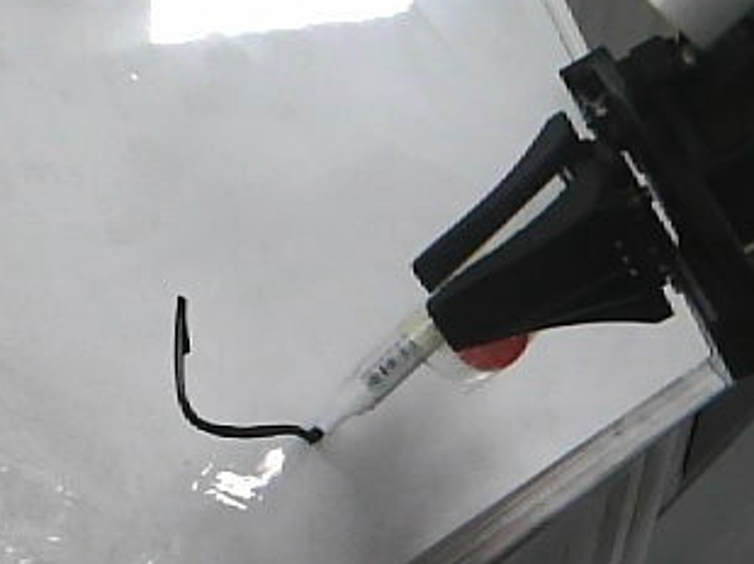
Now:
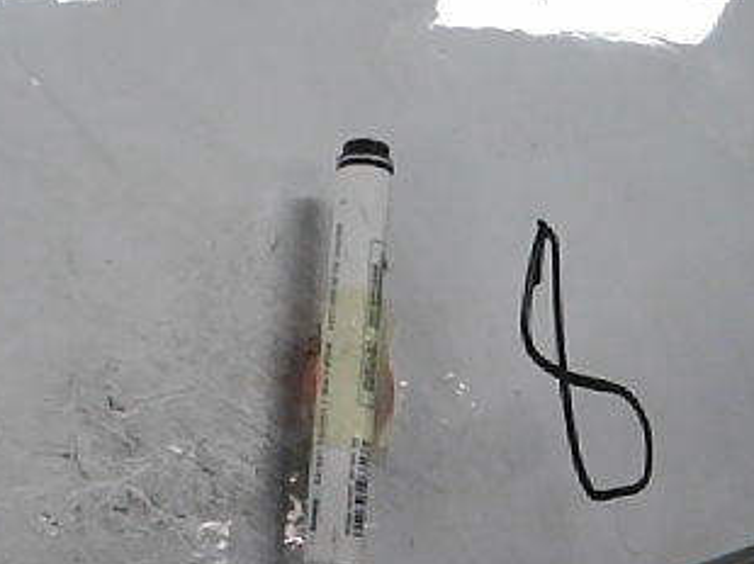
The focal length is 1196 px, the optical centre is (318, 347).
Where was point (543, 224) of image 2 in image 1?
[180, 296]
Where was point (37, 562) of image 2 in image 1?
out of view
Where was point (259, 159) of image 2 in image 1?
out of view
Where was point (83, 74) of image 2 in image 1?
out of view
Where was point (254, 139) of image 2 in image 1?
out of view
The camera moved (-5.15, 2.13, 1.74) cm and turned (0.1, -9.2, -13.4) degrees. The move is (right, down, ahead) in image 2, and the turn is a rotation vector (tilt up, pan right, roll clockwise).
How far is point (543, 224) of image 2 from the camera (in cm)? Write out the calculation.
Same point in image 1: (180, 296)
Lens distortion: small
Corrected for the turn = (180, 296) rotated by (-0.1, 9.2, 13.4) degrees = (386, 290)
Disparity in x = 386 - 543 = -157 px
Pixels from centre = 386 - 318 = 68 px
Depth = (focal length × move right - pixels from centre × move ahead) / disparity = (1196 × (-5.15) - 68 × 1.74) / (-157) = (-6159.4 - 118.32) / (-157) = -6277.72 / (-157) = 40.0 cm
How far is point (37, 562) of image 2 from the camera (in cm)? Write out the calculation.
Same point in image 1: out of view, so can't triangulate
Depth by eye ≈ 27.0 cm
